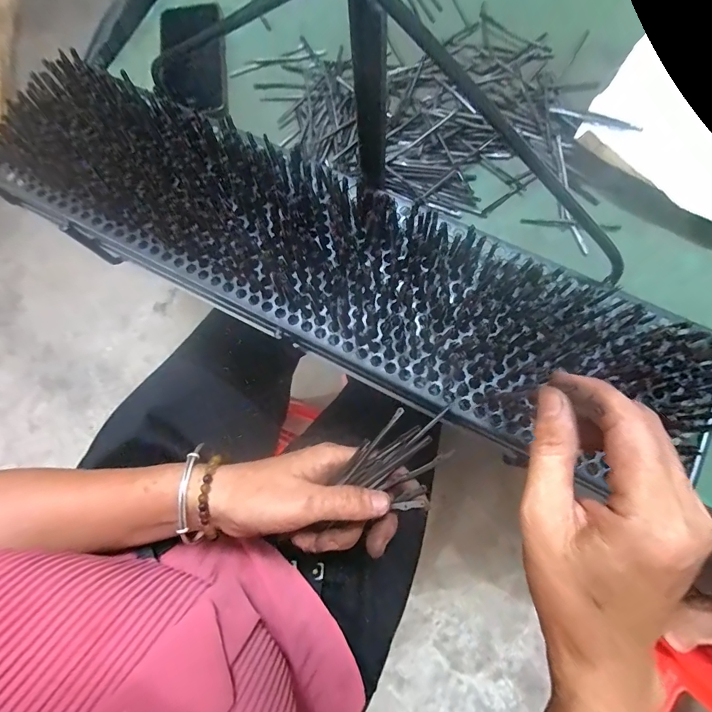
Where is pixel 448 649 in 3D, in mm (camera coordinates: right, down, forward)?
(204, 641, 860)

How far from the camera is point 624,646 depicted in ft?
0.51

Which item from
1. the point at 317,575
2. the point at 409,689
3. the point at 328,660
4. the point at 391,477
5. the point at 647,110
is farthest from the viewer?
the point at 409,689

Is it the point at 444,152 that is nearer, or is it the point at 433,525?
the point at 444,152

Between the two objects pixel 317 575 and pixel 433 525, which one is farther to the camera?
pixel 433 525

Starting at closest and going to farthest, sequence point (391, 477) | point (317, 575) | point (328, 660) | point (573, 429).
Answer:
point (573, 429) < point (391, 477) < point (328, 660) < point (317, 575)

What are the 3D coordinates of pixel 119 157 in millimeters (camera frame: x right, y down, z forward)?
(-190, -160, 312)

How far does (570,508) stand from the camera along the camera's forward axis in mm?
173

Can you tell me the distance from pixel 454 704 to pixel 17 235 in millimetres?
1681

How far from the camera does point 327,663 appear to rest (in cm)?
30.0

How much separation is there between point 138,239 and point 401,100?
32.6 centimetres

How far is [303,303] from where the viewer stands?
300 millimetres

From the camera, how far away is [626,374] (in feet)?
0.90

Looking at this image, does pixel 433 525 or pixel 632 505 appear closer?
pixel 632 505

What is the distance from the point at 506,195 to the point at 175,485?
40.7 centimetres

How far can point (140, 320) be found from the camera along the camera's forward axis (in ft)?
3.48

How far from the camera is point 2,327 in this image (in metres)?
1.12

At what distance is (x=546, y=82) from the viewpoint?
431 millimetres

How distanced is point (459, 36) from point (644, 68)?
0.21 meters

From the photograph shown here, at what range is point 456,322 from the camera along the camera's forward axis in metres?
0.29

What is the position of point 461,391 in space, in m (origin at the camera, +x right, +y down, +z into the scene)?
(0.076, 0.025, 0.277)

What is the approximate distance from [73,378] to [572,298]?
3.962 ft
